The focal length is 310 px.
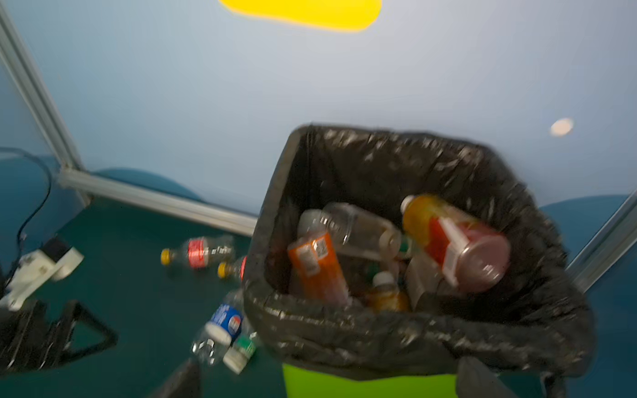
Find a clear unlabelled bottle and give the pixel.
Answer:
[356, 230]

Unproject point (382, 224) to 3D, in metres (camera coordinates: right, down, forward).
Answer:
(0.094, 0.035, 0.447)

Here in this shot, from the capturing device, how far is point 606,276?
1.753 ft

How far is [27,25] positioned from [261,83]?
49.6cm

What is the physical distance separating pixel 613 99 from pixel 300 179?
433mm

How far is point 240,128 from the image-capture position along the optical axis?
61.4 centimetres

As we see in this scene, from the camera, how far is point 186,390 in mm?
87

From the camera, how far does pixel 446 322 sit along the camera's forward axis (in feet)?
0.78

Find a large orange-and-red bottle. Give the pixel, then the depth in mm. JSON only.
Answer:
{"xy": [457, 242], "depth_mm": 342}

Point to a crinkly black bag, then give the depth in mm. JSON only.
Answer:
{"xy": [404, 332], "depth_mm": 234}

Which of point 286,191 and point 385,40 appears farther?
point 385,40

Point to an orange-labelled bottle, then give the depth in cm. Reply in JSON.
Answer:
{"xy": [314, 266], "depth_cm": 35.9}

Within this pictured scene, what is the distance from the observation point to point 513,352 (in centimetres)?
22.9

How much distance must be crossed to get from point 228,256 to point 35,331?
15.16 inches

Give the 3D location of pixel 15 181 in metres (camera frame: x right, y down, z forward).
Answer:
(-0.683, -0.035, 0.702)

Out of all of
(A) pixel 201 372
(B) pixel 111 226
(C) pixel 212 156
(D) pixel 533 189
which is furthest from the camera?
(B) pixel 111 226

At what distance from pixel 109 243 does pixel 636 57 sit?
1035mm

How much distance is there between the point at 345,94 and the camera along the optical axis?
51.1cm

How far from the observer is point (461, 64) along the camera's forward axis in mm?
436

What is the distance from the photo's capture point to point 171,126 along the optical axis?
0.66 metres

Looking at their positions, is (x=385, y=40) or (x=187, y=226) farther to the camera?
(x=187, y=226)
